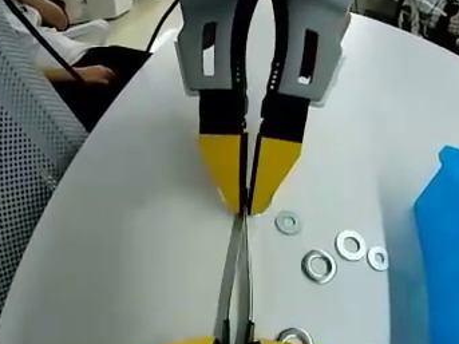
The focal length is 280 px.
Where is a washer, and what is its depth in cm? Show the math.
Location: (321, 277)
Opposite edges: (306, 253), (331, 278)
Apparent size = √((331 − 306)² + (278 − 253)²) = 35 px
Physical size ≈ 1.9 cm
Distance = focal length × physical size ÷ apparent size = 280 × 1.9 ÷ 35 = 15.2 cm
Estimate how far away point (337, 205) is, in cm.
17.1
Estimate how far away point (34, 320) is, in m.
0.115
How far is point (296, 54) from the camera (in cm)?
11.2
